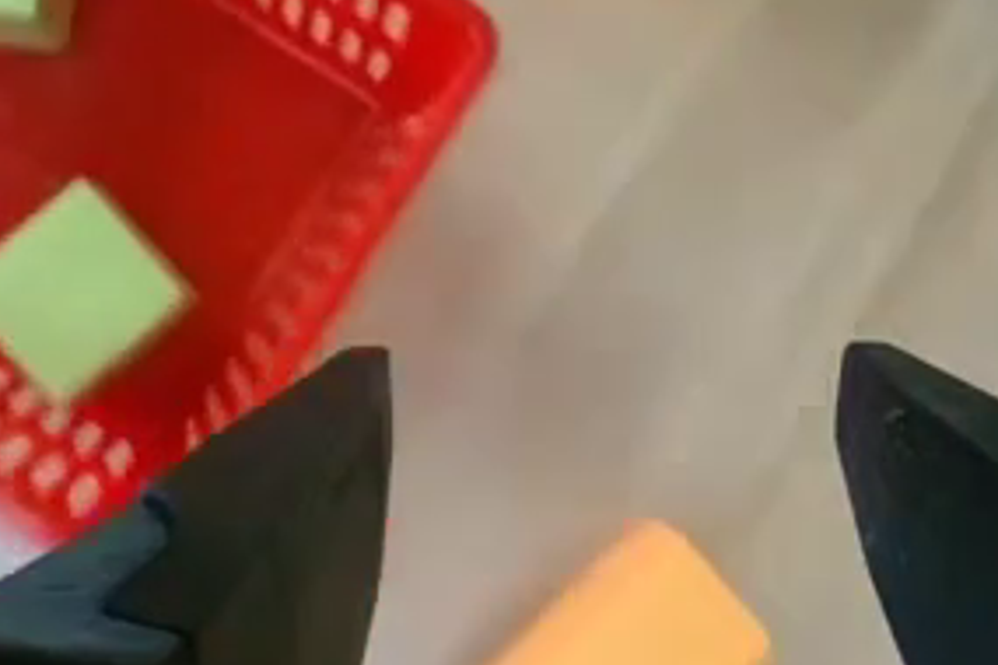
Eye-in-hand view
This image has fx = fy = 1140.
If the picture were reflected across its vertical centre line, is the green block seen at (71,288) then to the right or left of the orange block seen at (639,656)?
right
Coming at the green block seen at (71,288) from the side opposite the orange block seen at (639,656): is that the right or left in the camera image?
left
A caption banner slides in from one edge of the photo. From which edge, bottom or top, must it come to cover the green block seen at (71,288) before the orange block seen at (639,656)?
top
